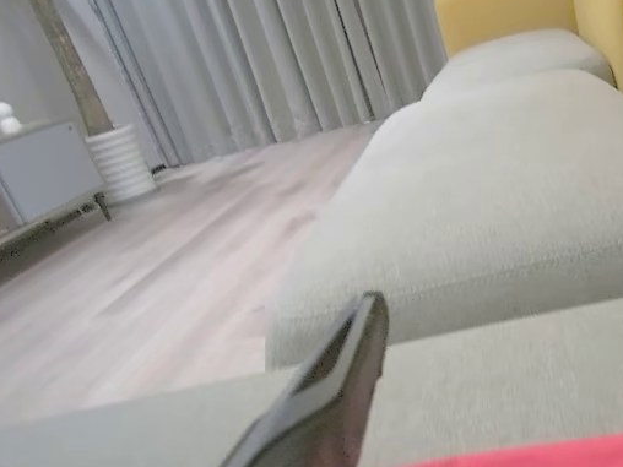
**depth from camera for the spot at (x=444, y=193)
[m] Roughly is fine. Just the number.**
0.7

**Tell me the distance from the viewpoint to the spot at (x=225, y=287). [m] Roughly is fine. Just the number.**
1.8

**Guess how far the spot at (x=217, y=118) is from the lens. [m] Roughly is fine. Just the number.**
4.2

